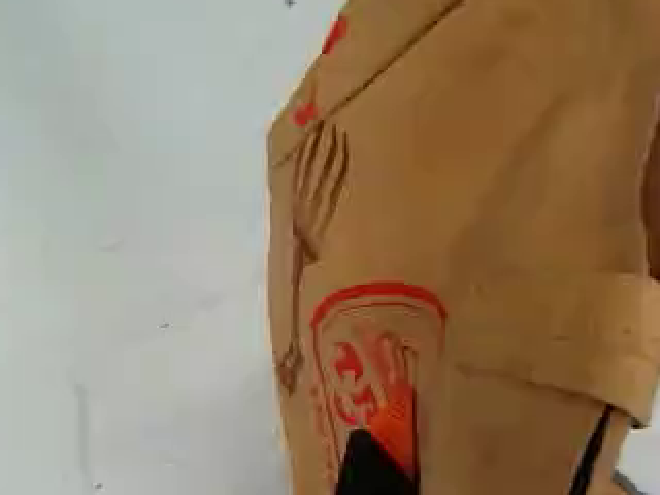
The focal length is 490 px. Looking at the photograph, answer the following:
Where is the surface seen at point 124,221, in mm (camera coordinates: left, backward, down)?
(152, -420, -15)

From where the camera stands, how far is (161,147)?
1.403 feet

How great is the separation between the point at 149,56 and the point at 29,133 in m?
0.105

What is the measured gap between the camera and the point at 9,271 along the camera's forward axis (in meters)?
0.419

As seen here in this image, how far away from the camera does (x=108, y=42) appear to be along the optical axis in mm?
442

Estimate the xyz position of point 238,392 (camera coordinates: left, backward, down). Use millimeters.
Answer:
(72, -395, 116)

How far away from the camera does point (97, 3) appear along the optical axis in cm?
44.7

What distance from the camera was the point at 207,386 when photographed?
0.397 m

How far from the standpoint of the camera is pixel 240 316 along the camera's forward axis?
404 mm

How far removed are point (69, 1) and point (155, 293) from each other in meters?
0.229

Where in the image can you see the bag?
(520, 172)

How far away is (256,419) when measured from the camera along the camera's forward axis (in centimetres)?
39.1

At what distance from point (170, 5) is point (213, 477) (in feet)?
1.205

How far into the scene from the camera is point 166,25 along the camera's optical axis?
0.442 m

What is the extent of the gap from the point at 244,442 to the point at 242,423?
0.015 metres

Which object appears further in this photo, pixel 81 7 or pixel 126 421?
pixel 81 7
